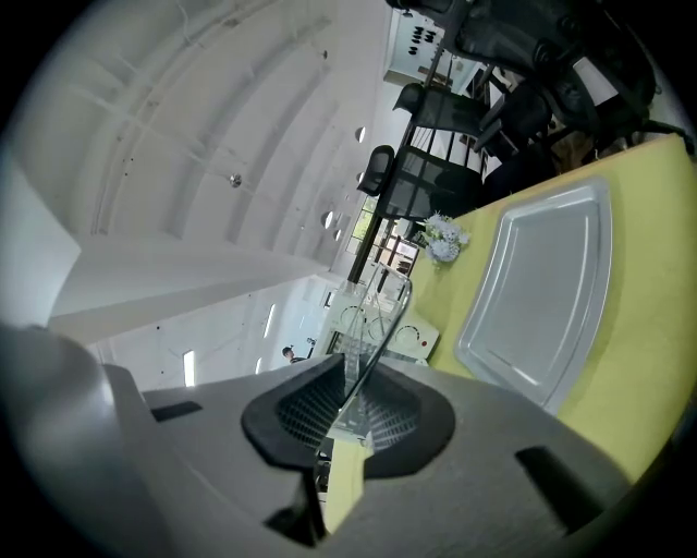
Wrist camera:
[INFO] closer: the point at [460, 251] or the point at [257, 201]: the point at [460, 251]
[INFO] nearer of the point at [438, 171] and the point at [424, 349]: the point at [424, 349]
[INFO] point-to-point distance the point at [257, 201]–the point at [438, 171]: 355.0 centimetres
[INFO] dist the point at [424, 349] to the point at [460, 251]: 27.6 centimetres
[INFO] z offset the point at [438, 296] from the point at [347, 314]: 10.2 centimetres
